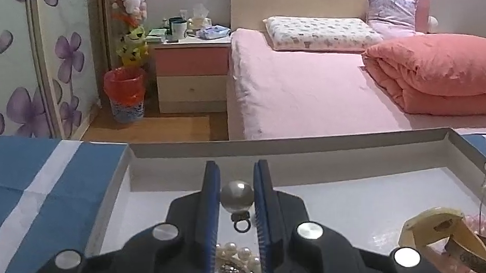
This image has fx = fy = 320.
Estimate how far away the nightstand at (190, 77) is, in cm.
191.6
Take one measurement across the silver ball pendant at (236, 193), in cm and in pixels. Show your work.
Physical size: about 1.3 cm
Edge pixels: (236, 180), (236, 213)
Size in the image = 213 - 180 = 33 px
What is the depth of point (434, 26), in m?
2.010
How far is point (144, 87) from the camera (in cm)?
184.1
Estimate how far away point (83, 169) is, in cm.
27.0
